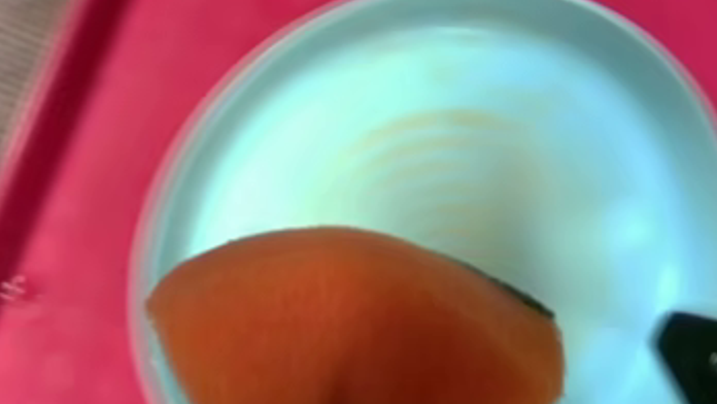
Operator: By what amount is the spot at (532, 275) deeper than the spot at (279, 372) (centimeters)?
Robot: 15.8 cm
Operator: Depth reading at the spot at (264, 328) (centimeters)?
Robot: 8.4 cm
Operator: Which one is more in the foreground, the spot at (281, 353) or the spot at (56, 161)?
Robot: the spot at (281, 353)
